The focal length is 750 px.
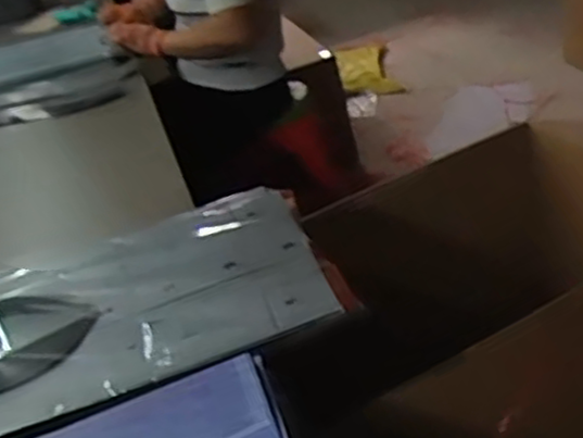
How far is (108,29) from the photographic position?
7.026ft

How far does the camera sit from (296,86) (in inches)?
94.27

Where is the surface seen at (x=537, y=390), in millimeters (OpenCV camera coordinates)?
(296, 207, 883)

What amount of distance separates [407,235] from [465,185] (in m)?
0.132

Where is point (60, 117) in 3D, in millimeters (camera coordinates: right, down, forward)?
(-507, -228, 1768)

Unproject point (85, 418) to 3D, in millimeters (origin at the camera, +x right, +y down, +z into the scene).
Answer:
(-180, 178, 722)

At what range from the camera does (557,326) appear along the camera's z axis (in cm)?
86.7

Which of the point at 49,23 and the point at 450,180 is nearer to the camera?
the point at 450,180

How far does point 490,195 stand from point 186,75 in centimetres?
109.0

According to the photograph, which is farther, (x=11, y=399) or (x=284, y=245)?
(x=284, y=245)

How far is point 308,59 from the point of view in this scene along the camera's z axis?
2.835 metres

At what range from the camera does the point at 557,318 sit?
2.835 ft

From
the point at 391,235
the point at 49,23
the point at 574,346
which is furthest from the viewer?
the point at 49,23

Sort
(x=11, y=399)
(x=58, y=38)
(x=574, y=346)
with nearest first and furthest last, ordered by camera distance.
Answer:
1. (x=11, y=399)
2. (x=574, y=346)
3. (x=58, y=38)

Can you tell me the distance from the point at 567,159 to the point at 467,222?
9.15 inches

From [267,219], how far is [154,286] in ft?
0.541

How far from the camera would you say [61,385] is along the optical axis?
0.791m

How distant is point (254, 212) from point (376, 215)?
284 millimetres

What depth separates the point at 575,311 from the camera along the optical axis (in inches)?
34.18

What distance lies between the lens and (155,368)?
2.536 feet

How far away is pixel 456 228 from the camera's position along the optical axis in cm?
125.9

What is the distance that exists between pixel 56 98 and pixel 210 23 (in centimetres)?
38.7

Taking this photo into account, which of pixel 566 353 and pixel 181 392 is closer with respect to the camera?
pixel 181 392
